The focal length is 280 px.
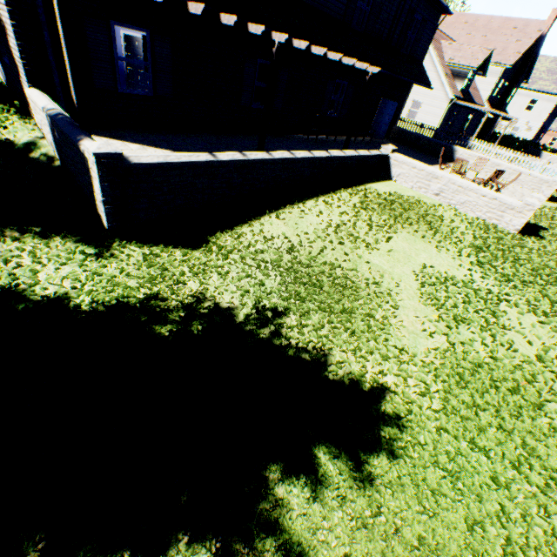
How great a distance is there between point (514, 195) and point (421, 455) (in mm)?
15472

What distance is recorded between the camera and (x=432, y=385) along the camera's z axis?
3.95 meters

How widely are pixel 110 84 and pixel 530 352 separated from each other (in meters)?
11.7

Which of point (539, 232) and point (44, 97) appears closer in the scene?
point (44, 97)

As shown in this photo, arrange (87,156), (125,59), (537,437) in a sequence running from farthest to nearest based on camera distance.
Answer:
(125,59), (87,156), (537,437)

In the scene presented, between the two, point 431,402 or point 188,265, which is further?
point 188,265

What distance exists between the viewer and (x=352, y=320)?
473cm

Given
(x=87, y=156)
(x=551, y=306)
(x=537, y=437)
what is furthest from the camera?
(x=551, y=306)

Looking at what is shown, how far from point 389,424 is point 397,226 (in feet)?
17.8

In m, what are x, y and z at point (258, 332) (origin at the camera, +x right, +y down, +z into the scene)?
(-0.31, 0.82, 4.25)

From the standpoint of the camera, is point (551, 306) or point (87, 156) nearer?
point (87, 156)

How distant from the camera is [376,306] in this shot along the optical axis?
4.98 m

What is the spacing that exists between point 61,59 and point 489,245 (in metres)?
12.2

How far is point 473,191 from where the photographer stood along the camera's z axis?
924 centimetres

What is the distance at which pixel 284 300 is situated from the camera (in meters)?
4.84

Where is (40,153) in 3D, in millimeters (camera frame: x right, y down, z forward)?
(-5776, -3030, 6758)

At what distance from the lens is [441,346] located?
14.8 ft

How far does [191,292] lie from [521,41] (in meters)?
41.9

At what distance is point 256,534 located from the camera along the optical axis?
2562mm

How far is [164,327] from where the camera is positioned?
4.08 metres

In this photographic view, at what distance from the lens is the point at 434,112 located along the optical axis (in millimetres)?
24266

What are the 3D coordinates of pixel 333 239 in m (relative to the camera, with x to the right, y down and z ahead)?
(1.29, -0.91, 6.51)

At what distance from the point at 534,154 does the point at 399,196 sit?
3963cm
